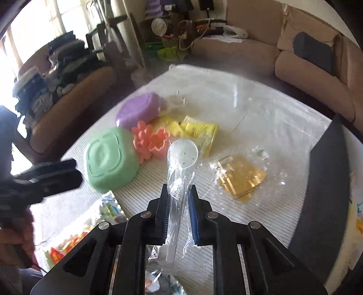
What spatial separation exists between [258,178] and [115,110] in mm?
409

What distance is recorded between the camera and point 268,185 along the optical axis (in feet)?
0.62

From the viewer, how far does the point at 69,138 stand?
0.66 meters

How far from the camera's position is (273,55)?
575mm

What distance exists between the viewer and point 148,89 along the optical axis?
40.8 cm

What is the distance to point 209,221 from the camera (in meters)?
0.07

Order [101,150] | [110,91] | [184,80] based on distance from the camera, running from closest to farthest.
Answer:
[101,150], [184,80], [110,91]

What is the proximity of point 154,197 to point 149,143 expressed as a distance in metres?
0.10

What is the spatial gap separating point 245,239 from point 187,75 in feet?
1.53

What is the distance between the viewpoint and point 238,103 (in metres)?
0.31

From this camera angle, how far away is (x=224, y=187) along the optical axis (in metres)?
0.20

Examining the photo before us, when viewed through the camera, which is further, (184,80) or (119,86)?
(119,86)

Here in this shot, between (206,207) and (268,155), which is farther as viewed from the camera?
(268,155)

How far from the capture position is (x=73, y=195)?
23.4cm

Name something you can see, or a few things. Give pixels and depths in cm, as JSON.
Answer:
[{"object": "green bowl", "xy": [111, 156], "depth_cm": 23.1}, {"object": "worktop", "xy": [272, 113], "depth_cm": 27.1}, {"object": "yellow sachets", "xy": [200, 132], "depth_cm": 24.7}, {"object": "purple bowl", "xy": [138, 111], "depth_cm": 28.2}, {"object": "flower moulds", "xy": [151, 141], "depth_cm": 25.1}, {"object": "amber packet", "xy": [240, 177], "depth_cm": 20.5}]

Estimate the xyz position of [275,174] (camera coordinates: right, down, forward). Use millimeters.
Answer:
(167, 39, 197)

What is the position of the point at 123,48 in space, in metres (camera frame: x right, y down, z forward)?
(-0.581, -1.070, 1.081)

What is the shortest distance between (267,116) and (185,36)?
3.348ft
